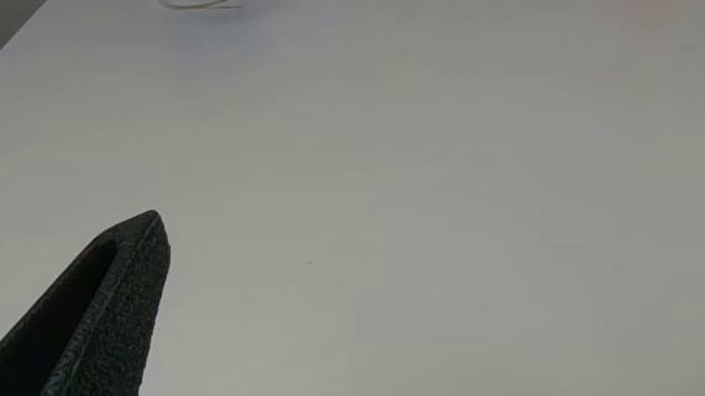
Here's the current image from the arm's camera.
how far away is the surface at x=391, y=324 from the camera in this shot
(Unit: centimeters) 29 cm
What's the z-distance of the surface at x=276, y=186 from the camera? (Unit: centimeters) 37 cm
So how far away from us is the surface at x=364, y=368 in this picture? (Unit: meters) 0.27 m
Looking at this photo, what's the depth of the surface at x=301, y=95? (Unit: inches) 17 in
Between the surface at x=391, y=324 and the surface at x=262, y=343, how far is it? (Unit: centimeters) 5 cm
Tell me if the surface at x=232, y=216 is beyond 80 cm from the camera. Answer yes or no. No
